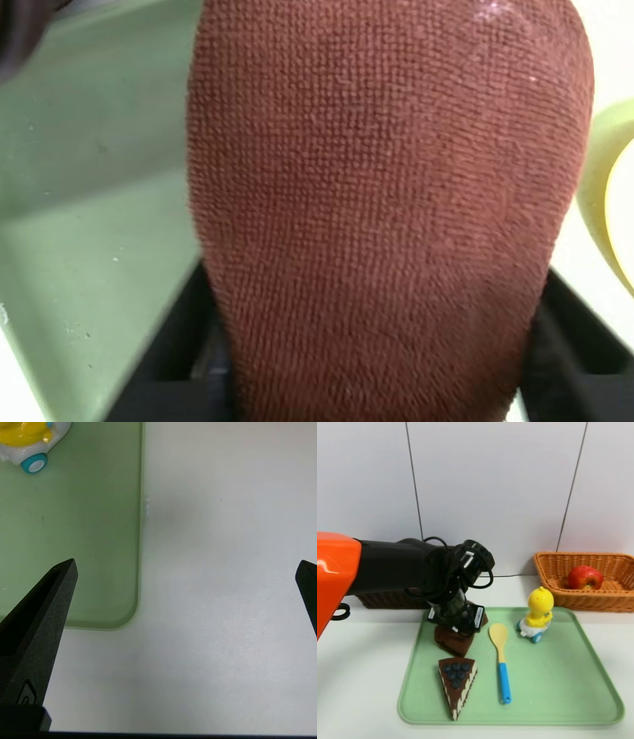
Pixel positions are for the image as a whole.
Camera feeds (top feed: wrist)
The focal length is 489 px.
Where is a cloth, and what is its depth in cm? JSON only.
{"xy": [388, 161], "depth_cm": 7.9}
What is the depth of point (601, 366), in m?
0.091
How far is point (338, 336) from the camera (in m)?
0.086
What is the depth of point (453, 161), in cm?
8.0
